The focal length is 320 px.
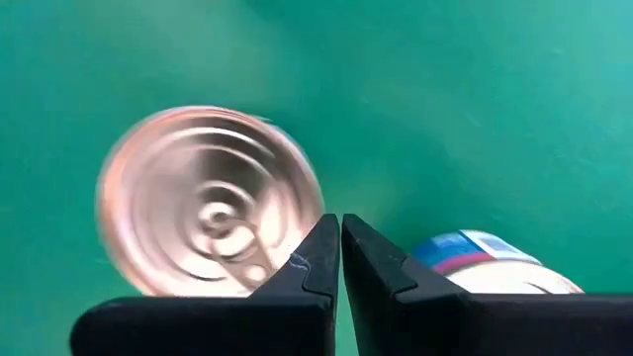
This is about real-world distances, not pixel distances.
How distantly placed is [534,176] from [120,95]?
0.682ft

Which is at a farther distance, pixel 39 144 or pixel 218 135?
pixel 39 144

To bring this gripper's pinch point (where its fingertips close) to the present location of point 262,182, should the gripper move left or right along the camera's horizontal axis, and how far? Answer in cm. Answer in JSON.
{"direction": "left", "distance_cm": 3.1}

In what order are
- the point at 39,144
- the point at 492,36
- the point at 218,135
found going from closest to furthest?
1. the point at 218,135
2. the point at 492,36
3. the point at 39,144

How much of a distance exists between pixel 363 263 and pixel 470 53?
0.393 feet

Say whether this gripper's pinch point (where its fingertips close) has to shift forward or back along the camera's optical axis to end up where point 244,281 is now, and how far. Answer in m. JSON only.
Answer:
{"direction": "forward", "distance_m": 0.023}

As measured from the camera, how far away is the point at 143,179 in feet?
0.41

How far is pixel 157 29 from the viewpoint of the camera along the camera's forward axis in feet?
0.49

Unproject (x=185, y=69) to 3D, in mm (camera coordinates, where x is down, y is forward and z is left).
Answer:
(-51, 154, 62)

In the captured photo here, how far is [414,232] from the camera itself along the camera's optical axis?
0.542 feet

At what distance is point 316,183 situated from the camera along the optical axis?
0.14 m

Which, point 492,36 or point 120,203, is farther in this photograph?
point 492,36

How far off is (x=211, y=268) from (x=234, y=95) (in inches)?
3.17

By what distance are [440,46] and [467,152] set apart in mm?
51

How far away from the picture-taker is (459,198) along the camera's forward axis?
0.16m

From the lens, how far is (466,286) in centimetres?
12.6

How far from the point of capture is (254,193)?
0.428 feet

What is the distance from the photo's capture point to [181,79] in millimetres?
155

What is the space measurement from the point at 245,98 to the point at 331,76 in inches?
1.67

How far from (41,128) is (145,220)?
0.301 feet

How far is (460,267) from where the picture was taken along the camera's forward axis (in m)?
0.13

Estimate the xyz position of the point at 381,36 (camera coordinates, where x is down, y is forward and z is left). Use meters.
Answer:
(-0.064, 0.147, -0.031)

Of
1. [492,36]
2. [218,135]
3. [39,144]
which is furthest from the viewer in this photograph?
[39,144]

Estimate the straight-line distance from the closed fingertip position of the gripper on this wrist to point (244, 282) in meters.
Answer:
0.05

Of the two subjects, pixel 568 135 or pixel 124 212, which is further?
pixel 568 135

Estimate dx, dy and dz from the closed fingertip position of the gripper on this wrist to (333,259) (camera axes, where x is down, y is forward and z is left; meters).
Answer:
(0.000, -0.036, 0.006)

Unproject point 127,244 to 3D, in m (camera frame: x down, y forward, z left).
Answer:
(0.027, 0.126, 0.074)
